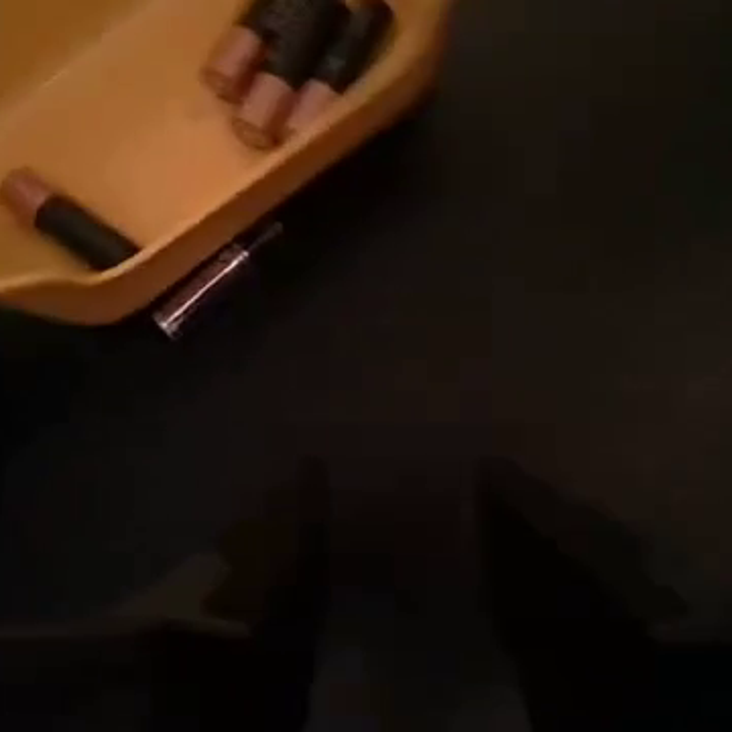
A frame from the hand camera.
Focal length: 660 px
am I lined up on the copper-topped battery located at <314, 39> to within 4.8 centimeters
nope
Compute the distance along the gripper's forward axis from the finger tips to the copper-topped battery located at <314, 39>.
11.1 centimeters
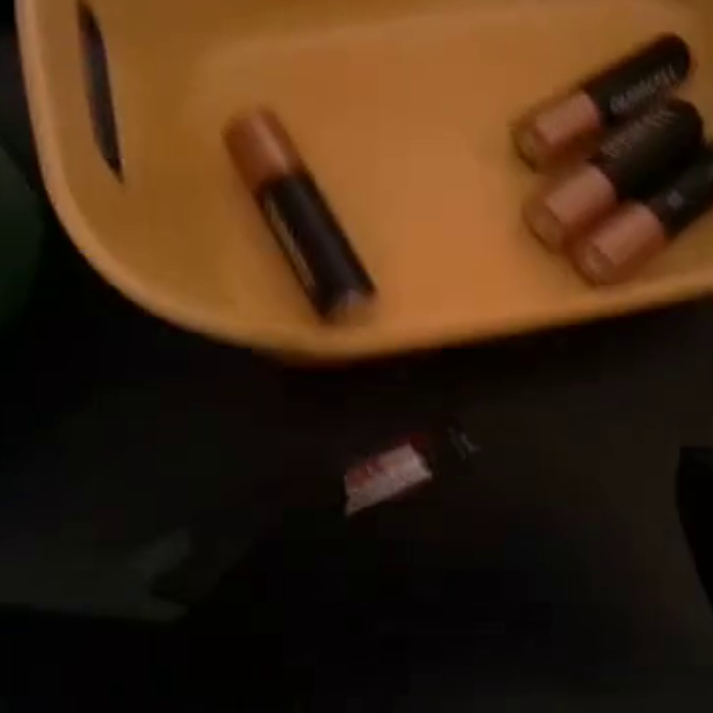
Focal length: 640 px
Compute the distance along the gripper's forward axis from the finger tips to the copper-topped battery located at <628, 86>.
7.3 centimeters
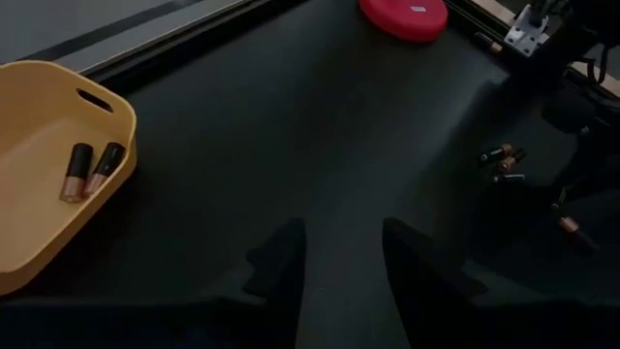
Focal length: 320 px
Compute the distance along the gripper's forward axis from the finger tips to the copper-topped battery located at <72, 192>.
12.2 centimeters
